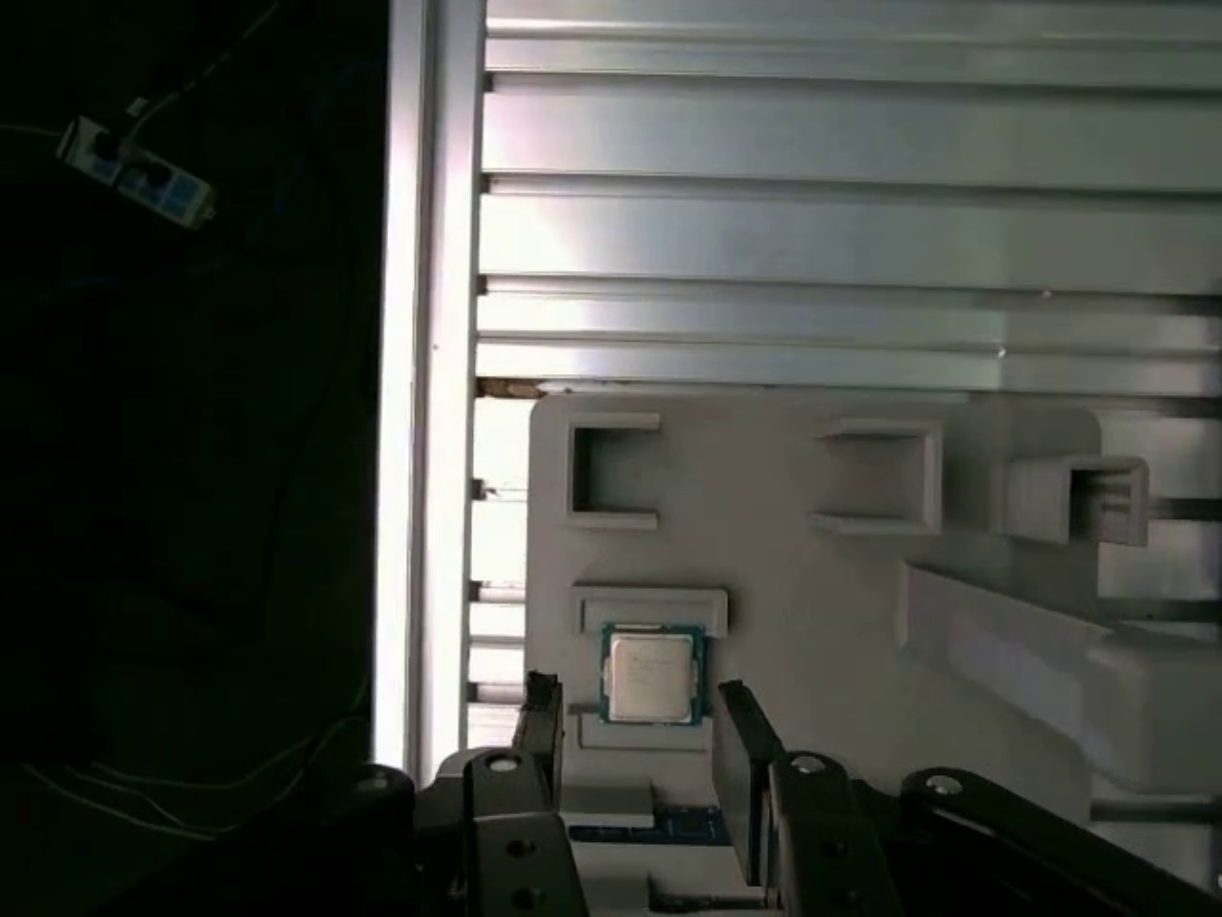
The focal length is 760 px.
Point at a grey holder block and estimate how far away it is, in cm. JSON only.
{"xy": [884, 463], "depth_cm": 28.5}
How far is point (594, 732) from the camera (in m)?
0.279
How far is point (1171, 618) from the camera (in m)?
0.291
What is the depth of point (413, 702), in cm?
29.7
